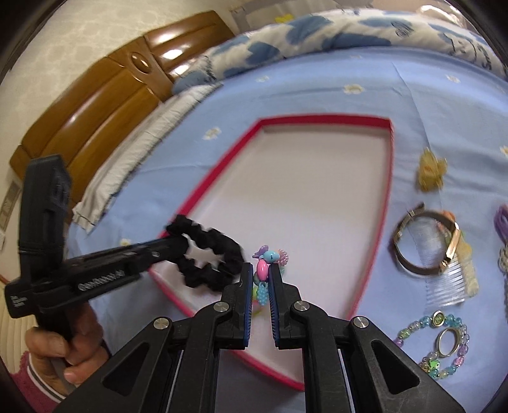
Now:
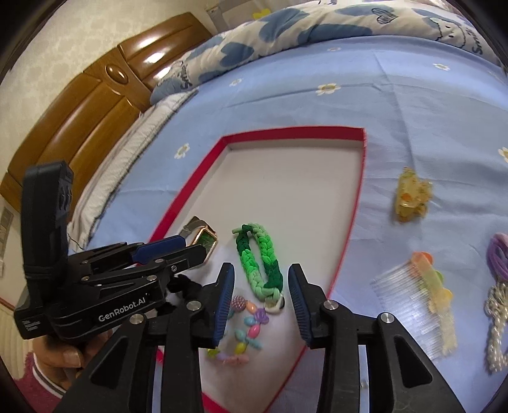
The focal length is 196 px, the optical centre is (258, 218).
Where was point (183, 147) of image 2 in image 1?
[213, 130]
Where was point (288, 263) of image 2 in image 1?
[333, 219]
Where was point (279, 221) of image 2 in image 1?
[321, 186]
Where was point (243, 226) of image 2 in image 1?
moved
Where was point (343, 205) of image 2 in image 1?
[376, 175]
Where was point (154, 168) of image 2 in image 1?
[181, 148]
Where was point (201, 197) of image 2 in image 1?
[239, 169]
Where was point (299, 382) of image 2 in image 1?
hidden
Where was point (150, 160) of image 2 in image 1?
[175, 142]
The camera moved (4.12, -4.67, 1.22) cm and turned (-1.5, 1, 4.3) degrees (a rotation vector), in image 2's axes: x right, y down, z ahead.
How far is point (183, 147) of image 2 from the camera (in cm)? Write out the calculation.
Same point in image 1: (213, 130)
Lens distortion: too large to triangulate
Depth: about 39.5 cm
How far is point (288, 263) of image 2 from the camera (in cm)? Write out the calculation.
Same point in image 1: (333, 219)
Lens distortion: small
Without the rotation = (333, 219) rotated by (1.5, -1, -4.3) degrees = (329, 208)
Disparity in y = 208 - 263 = -55 px
Pixels from centre = 208 - 218 = -10 px
Depth = (focal length * move down - pixels from centre * move ahead) / disparity = (196 * (-4.67) - (-10) * 1.22) / (-55) = (-915.32 - (-12.2)) / (-55) = -903.12 / (-55) = 16.4 cm
